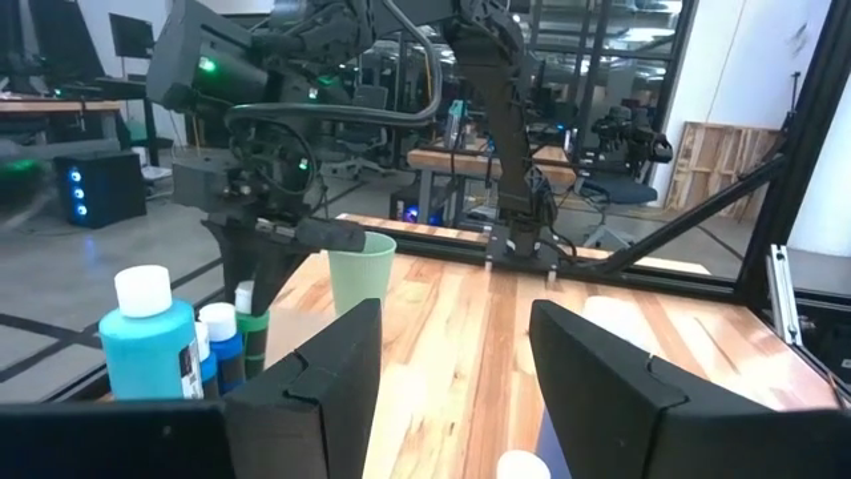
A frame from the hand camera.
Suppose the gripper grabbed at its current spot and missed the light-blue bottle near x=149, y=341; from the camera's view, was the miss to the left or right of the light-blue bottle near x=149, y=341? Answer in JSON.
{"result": "right"}

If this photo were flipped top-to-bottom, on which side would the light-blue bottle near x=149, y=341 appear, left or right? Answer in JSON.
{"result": "left"}

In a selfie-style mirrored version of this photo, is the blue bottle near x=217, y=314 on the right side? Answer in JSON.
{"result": "yes"}

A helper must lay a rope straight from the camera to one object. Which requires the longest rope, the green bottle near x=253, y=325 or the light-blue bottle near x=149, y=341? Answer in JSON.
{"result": "the green bottle"}

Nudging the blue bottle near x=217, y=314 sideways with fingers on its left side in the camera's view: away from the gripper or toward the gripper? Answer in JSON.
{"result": "toward the gripper"}

